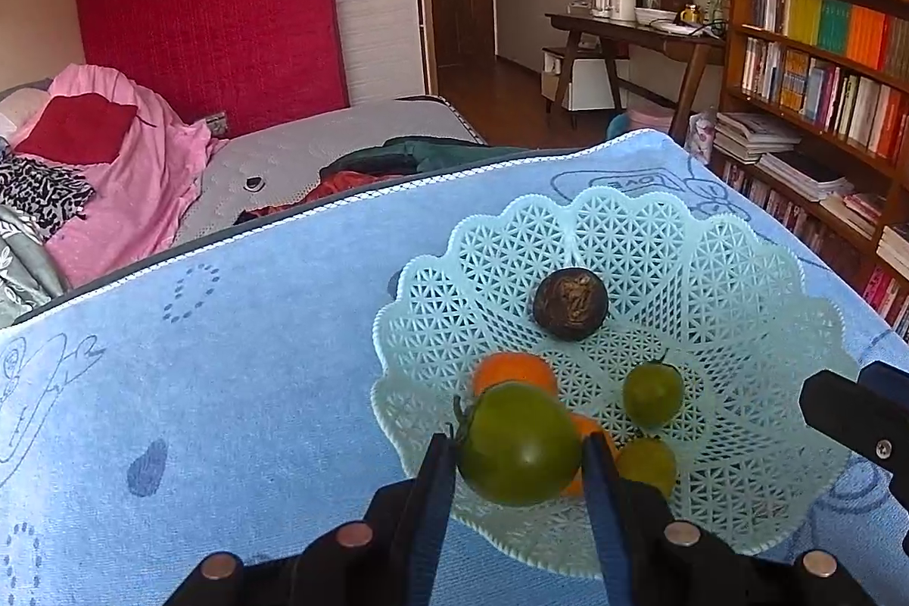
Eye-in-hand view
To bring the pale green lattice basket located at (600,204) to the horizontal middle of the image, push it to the left.
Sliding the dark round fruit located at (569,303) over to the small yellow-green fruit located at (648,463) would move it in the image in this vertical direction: down.
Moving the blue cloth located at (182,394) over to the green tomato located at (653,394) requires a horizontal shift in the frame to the right.
